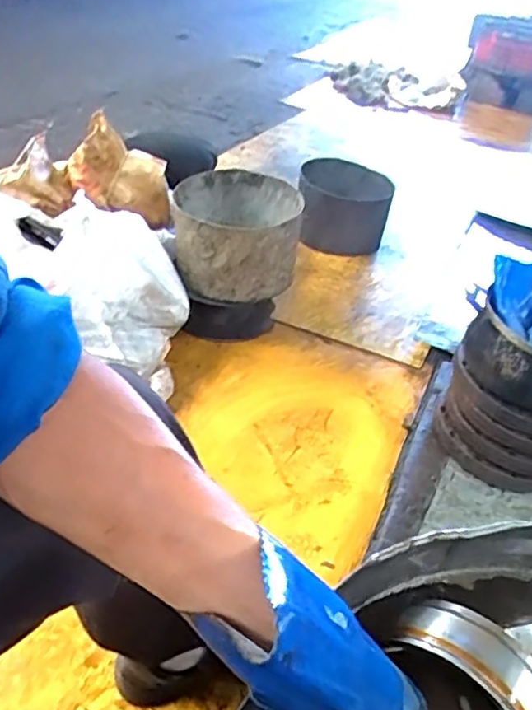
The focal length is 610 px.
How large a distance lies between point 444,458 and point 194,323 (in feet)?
2.130

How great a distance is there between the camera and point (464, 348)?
3.616ft

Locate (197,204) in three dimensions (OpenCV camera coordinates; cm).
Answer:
(-16.0, -35.1, 143.3)

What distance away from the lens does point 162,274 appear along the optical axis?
4.117 feet

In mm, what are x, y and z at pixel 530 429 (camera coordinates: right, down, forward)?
(451, 127, 1031)

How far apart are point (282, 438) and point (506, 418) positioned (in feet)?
1.344

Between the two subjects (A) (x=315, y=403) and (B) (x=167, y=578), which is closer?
(B) (x=167, y=578)

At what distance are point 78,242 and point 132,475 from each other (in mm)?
964

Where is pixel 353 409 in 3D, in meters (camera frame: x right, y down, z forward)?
(0.182, 0.114, 1.263)

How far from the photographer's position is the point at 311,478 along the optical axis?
3.653 feet

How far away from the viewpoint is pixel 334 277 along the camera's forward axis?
5.577 feet

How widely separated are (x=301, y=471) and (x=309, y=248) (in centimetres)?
84.2

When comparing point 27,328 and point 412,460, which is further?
point 412,460

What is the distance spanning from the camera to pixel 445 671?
476 millimetres

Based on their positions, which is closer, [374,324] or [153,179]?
[153,179]

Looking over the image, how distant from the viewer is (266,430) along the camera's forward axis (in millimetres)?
1197

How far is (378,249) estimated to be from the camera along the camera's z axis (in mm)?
1837

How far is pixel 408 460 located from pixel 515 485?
190mm

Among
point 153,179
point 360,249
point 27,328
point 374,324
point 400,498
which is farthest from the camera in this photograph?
point 360,249

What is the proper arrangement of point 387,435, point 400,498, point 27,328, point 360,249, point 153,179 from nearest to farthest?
point 27,328 → point 400,498 → point 387,435 → point 153,179 → point 360,249

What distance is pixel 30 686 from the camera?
0.779m

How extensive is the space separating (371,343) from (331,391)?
0.215 meters

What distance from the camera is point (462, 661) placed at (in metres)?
0.449
